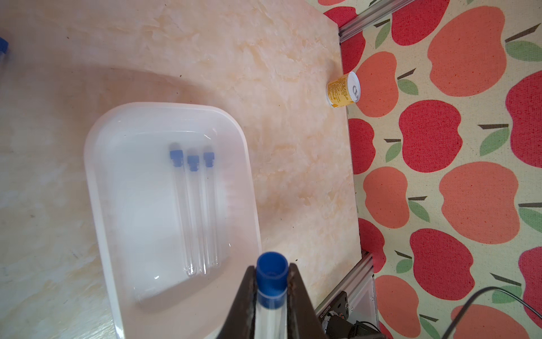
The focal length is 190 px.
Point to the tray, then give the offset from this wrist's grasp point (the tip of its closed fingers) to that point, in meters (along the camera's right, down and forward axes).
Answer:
(94, 182), offset (-0.143, -0.038, 0.061)

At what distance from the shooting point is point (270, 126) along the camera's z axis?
383mm

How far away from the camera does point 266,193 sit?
36.5 centimetres

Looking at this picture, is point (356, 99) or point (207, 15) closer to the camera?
point (207, 15)

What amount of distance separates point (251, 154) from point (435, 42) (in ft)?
1.878

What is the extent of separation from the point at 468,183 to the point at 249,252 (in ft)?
1.900

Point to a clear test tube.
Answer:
(270, 310)

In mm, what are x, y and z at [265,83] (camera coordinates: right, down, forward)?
(-4, -154, 379)

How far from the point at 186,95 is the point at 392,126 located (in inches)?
23.59

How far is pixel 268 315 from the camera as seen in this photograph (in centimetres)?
8.9

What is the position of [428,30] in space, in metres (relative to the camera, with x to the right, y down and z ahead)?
(0.432, -0.340, 0.506)

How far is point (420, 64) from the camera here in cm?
52.6

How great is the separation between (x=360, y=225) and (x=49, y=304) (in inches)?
29.89

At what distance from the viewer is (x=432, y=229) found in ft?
1.779

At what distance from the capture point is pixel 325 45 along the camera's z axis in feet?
1.778

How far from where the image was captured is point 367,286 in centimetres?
63.3

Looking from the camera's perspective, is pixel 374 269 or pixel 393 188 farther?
pixel 374 269

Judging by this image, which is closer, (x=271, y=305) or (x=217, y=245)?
(x=271, y=305)

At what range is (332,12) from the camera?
564 millimetres
